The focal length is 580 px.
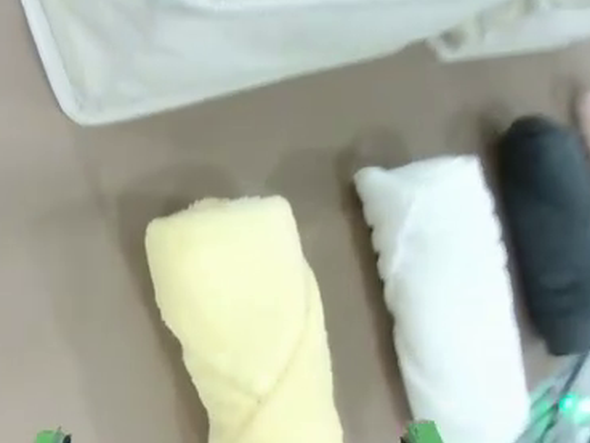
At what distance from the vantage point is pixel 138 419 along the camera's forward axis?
29.8cm

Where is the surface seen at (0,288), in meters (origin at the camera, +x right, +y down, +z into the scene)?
(-0.147, 0.032, 0.264)

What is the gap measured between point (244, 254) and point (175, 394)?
10.1 centimetres

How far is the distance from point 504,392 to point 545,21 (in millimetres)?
283

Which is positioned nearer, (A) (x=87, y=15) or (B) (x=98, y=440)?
(A) (x=87, y=15)

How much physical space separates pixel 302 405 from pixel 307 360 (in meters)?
0.023

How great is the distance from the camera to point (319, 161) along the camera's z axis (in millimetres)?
389

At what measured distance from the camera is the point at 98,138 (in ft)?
0.996

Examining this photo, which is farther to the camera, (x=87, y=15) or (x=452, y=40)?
(x=452, y=40)

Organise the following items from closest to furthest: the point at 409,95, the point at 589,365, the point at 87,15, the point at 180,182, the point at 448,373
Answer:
the point at 87,15
the point at 180,182
the point at 448,373
the point at 409,95
the point at 589,365

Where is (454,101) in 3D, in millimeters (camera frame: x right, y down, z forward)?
(138, -104, 483)

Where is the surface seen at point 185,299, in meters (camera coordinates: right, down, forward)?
(-0.052, 0.037, 0.269)

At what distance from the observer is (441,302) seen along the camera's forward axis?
0.360 meters

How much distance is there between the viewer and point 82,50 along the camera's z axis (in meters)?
0.258

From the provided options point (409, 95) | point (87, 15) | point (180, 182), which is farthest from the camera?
point (409, 95)

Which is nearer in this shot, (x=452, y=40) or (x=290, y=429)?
(x=290, y=429)

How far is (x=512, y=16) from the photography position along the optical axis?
0.409 metres

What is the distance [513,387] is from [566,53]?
0.439 m

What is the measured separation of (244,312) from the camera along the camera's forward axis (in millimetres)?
270

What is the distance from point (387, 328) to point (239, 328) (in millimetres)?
170

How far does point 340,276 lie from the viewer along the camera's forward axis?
0.389m

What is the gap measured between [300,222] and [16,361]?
0.194 m

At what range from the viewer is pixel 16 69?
0.281 meters
